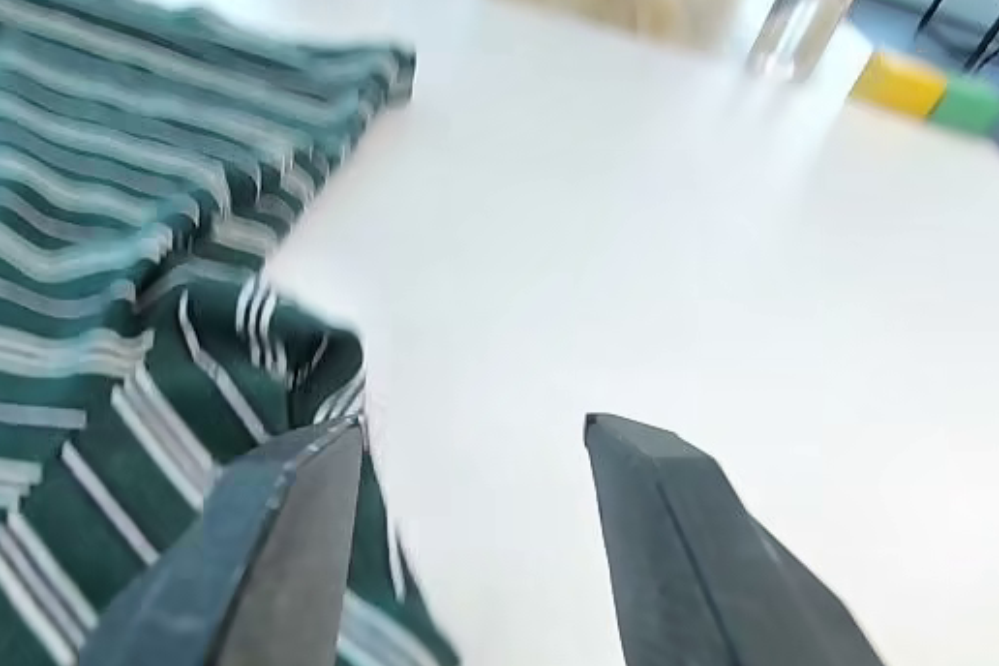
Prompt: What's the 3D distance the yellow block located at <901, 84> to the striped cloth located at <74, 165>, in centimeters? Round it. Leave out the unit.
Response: 60

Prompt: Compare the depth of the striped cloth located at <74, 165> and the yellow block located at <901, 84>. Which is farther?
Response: yellow block

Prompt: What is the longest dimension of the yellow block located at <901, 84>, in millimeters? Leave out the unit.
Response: 66

